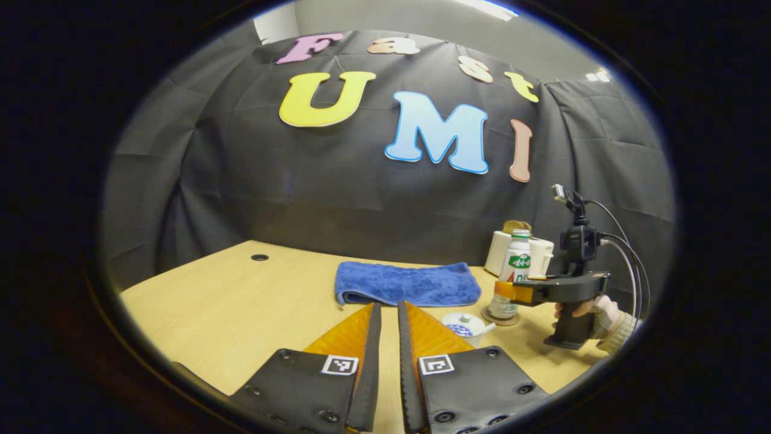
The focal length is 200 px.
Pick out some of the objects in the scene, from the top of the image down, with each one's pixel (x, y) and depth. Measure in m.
yellow letter U: [296, 109], 0.580 m
blue letter M: [418, 114], 0.670 m
blue towel: [454, 284], 0.470 m

